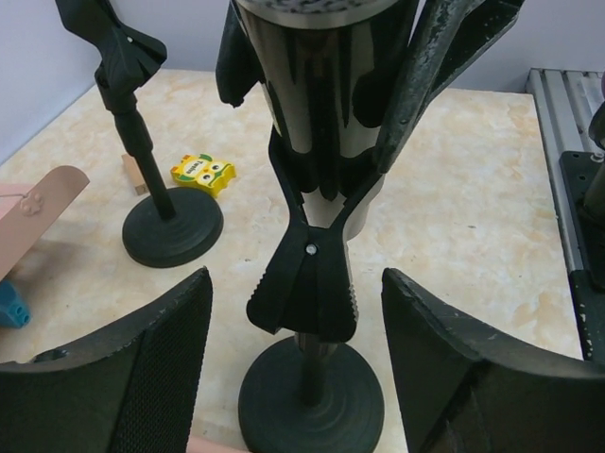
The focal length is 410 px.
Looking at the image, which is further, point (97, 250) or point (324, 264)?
point (97, 250)

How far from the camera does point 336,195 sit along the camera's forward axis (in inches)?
4.93

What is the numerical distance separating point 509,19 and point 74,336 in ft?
1.322

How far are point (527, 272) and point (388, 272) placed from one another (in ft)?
1.004

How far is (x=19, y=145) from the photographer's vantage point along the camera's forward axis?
616 millimetres

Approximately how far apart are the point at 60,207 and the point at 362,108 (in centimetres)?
35.3

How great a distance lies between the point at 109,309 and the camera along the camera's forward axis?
38.8 centimetres

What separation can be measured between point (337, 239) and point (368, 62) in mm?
57

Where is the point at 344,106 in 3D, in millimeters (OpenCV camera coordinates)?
(9, -27, 92)

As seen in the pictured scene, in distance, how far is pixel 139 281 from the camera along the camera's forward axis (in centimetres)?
40.8

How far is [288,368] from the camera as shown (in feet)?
1.051

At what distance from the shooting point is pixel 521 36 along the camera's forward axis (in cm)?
60.6

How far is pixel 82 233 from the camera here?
0.459m

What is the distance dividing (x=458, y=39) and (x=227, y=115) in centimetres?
52.4

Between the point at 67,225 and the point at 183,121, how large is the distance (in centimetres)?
22.6

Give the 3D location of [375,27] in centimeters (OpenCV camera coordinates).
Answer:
(1.4, -3.8, 7.7)

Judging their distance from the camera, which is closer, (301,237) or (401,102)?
(401,102)

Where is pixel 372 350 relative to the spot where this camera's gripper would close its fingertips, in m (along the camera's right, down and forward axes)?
(0.061, 0.085, 0.196)

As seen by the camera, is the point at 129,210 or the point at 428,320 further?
the point at 129,210

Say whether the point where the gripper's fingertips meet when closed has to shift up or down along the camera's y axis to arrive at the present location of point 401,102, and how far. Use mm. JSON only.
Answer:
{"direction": "up", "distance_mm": 46}

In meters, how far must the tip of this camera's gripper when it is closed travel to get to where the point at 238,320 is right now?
0.239

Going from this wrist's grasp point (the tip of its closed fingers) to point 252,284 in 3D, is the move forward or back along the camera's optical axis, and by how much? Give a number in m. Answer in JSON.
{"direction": "forward", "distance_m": 0.248}

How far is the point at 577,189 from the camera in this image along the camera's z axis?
0.442 m

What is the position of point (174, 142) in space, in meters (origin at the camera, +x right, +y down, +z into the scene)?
(-0.180, -0.119, 0.569)

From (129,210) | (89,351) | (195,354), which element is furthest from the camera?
(129,210)

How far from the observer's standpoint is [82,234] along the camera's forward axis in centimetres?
45.8

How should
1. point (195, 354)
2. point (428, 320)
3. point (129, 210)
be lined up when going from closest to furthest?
point (428, 320) → point (195, 354) → point (129, 210)
